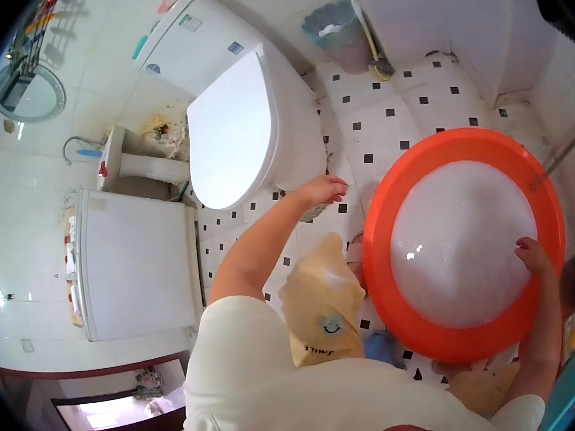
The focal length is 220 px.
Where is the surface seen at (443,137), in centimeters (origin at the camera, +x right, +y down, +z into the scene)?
(45.0, -23.2, 49.8)

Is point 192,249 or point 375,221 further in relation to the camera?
point 192,249

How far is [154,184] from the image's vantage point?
4.730 ft

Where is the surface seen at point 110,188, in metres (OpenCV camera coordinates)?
(-1.134, -0.182, 1.071)

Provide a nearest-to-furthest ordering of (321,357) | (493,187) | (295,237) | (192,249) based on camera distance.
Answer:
(321,357), (493,187), (295,237), (192,249)

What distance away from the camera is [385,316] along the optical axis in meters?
0.560

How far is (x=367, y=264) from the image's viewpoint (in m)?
0.593

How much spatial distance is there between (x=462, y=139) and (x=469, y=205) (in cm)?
20.4

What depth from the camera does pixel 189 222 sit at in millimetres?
1308

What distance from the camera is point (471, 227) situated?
1.632 ft

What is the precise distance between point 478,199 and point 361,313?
560 mm

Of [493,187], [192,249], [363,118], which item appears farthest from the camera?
[192,249]

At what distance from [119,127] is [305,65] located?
3.588ft

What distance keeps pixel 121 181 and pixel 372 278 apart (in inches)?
58.66

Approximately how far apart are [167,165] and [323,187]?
1.392m

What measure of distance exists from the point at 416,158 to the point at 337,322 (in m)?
0.494

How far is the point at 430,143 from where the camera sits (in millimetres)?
515

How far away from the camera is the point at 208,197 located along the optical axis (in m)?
0.607

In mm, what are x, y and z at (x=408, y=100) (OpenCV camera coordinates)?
(460, -450, 672)

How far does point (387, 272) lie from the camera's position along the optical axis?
622 millimetres

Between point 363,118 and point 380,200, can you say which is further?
point 363,118

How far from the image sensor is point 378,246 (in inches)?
23.81

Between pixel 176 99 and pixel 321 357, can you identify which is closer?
pixel 321 357
